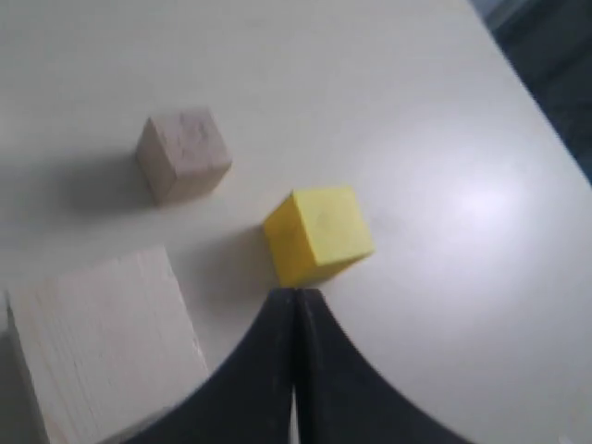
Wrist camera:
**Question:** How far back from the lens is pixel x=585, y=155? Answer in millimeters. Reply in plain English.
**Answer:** Relative to the camera, pixel x=585, y=155 sits at a depth of 2010 millimeters.

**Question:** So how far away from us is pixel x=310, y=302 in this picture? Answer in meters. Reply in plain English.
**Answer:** The camera sees pixel x=310, y=302 at a depth of 0.106 meters.

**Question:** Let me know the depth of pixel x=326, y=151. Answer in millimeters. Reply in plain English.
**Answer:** The distance from the camera to pixel x=326, y=151 is 482 millimeters.

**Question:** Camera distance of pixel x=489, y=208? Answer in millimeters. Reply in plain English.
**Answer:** In camera coordinates, pixel x=489, y=208 has a depth of 581 millimeters.

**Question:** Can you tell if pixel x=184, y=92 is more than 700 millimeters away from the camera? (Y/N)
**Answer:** N

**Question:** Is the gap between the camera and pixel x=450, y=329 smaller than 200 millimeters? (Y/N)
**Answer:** N

